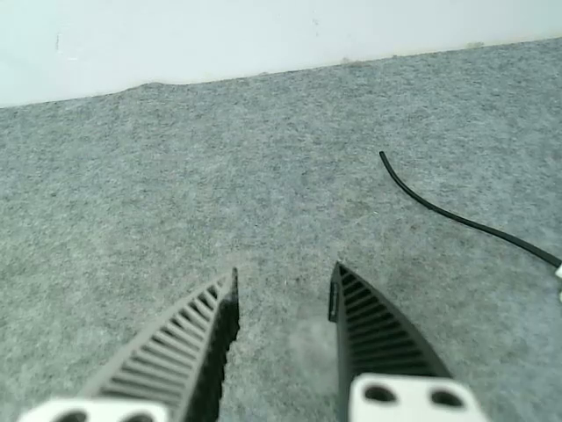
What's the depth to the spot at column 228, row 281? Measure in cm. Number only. 12.1
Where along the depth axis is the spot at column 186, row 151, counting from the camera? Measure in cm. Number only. 31.1
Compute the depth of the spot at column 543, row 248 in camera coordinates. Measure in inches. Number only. 9.1
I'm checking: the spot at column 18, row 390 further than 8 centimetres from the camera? yes
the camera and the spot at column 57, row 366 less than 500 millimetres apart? yes
